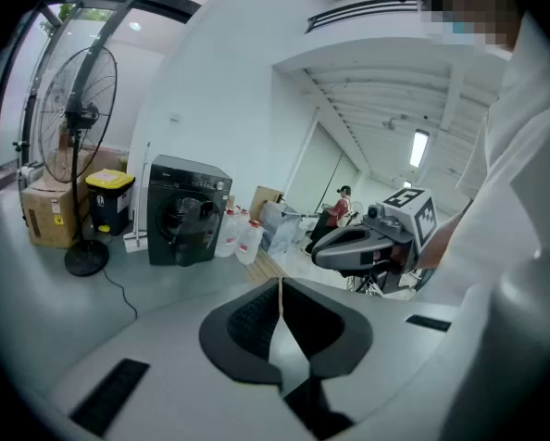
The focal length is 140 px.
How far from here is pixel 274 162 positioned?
2.147m

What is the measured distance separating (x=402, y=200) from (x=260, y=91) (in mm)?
2094

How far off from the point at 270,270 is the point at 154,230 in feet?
4.556

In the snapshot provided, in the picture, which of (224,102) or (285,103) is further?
(285,103)

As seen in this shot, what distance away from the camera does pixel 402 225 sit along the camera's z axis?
5.77 inches

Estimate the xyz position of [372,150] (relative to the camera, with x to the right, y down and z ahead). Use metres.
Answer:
(2.713, -1.933, 3.120)

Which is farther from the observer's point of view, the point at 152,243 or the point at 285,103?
the point at 285,103

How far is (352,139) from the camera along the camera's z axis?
121.01 inches

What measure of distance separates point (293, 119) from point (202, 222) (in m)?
2.073

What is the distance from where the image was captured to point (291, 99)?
1.697 m

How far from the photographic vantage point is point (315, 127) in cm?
224.1

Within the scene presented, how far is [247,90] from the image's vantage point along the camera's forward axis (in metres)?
1.313

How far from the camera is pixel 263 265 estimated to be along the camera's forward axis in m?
1.834

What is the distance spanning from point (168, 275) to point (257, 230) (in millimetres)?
987

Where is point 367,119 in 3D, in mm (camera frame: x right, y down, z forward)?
(1729, -1888, 1960)

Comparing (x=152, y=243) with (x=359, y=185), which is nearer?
(x=152, y=243)

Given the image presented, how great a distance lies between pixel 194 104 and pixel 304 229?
9.602 ft

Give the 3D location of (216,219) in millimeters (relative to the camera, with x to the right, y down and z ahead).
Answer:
(-489, -9, 1120)

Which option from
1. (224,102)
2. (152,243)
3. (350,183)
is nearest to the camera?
(152,243)

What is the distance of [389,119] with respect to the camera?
1537 mm

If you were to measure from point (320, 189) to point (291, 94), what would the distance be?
2.483 metres

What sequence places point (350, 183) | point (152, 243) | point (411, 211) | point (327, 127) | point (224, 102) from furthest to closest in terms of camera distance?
point (350, 183)
point (327, 127)
point (224, 102)
point (152, 243)
point (411, 211)

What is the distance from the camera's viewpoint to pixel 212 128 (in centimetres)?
135.1
